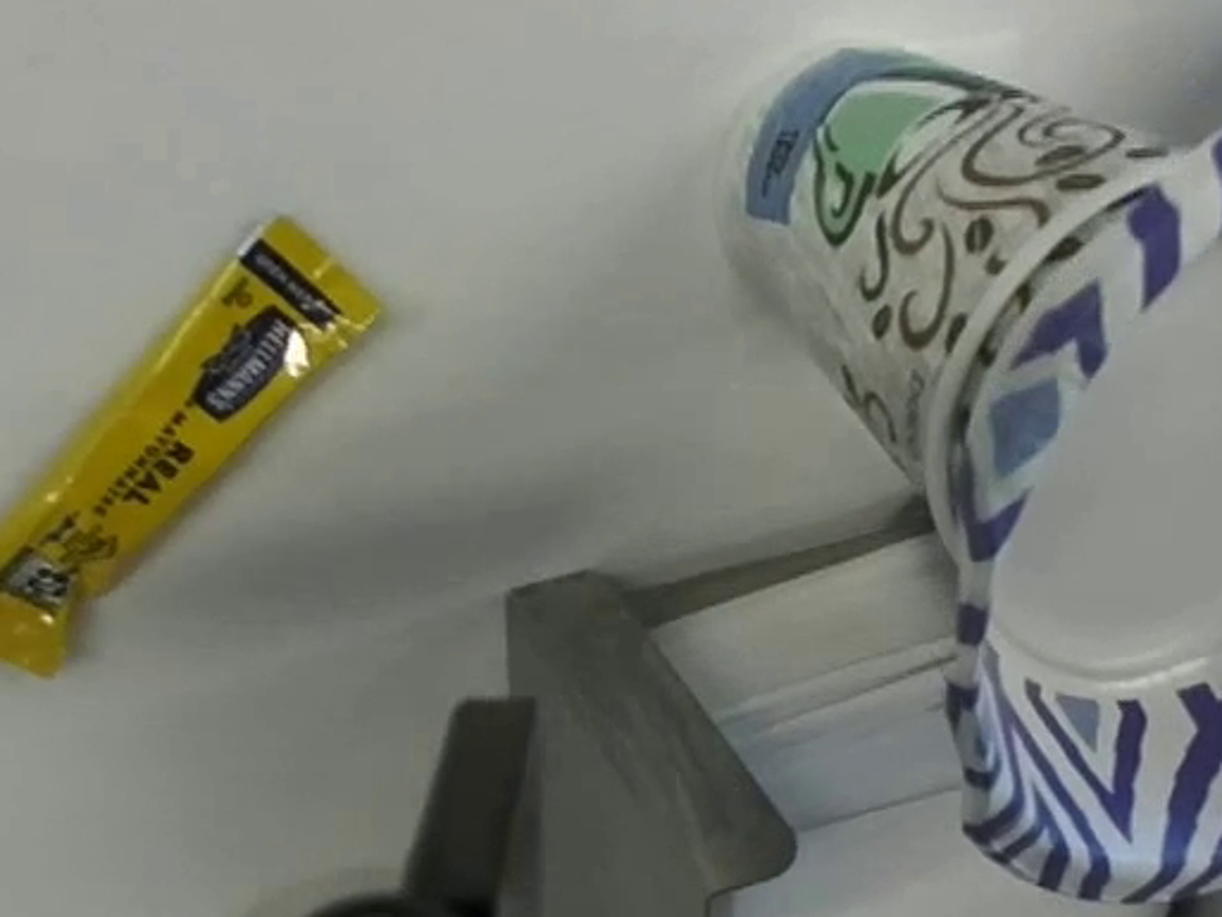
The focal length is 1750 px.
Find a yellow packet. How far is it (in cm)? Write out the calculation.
Location: (279, 313)
Edge pixels: (96, 409), (191, 496)
Apparent span = √((191 − 96)² + (496 − 409)²) = 129 px
Physical span ≈ 2.5 cm
Depth = focal length × physical span ÷ apparent span = 1750 × 2.5 ÷ 129 = 33.9 cm
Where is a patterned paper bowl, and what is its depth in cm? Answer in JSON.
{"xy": [1211, 687], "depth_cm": 32.9}
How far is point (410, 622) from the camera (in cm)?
40.5
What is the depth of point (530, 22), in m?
0.341
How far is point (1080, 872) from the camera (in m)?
0.295
